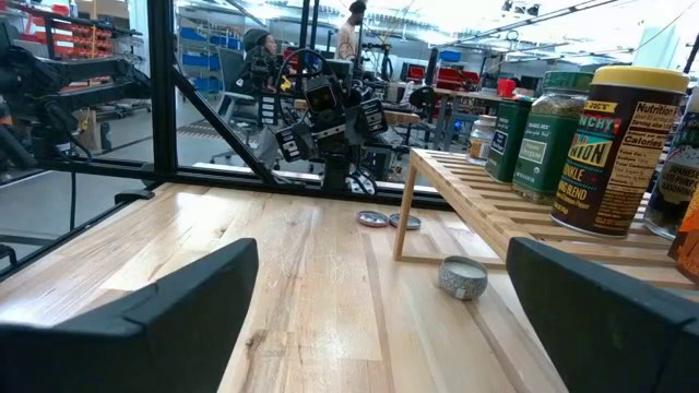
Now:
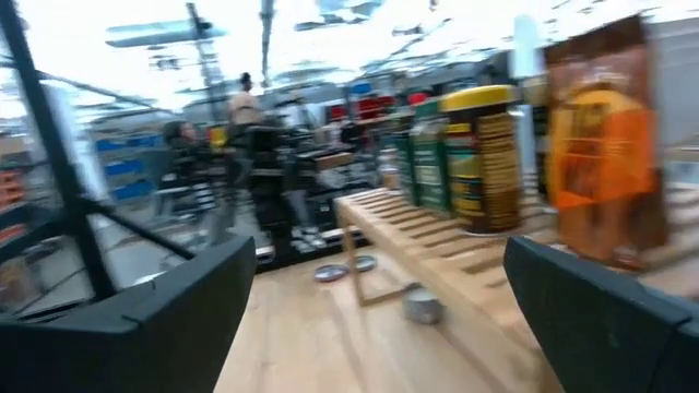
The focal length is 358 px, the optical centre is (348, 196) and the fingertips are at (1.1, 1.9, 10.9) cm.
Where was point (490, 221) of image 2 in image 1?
[596, 218]
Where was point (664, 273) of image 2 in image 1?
out of view
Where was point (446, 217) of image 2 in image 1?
[533, 200]
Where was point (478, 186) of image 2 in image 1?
[599, 176]
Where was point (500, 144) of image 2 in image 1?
[647, 139]
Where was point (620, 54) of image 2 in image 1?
out of view
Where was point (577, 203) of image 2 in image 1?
out of view
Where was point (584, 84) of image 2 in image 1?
out of view
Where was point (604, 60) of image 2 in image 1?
out of view
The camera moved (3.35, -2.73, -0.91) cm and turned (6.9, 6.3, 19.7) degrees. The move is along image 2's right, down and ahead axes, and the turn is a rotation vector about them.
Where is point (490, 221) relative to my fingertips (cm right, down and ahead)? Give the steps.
Same point in image 1: (596, 218)
Lens distortion: small
With the camera's turn undone = (596, 218) rotated by (-6.9, -6.3, -19.7) degrees = (543, 185)
Disparity in x = 543 − 490 = 53 px
Pixels from centre = 543 − 348 = 195 px
Depth = (focal length × move right − pixels from centre × move ahead) / disparity = (358 × 3.35 − 195 × (-0.91)) / 53 = (1199.3 − (-177.45)) / 53 = 1376.75 / 53 = 26.0 cm
Right of the camera = (x − centre x) × depth / focal length = (490 − 348) × 26.0 / 358 = 10.3 cm
Down from the camera = (y − centre y) × depth / focal length = (221 − 196) × 26.0 / 358 = 1.8 cm
From the fingertips = (right, down, depth) − fingertips = (10.3, 1.8, 26.0) − (1.1, 1.9, 10.9) = (9.2, -0.1, 15.1) cm
Between the fingers? no
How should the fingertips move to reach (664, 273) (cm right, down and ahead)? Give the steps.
Same point in image 1: out of view, so can't triangulate
Estimated depth ≈ 17.6 cm
Right of the camera ≈ 15.7 cm
Down from the camera ≈ 3.8 cm
From the fingertips = (right, down, depth) − fingertips = (15.7, 3.8, 17.6) − (1.1, 1.9, 10.9) = (14.6, 1.9, 6.7) cm
Between the fingers? no
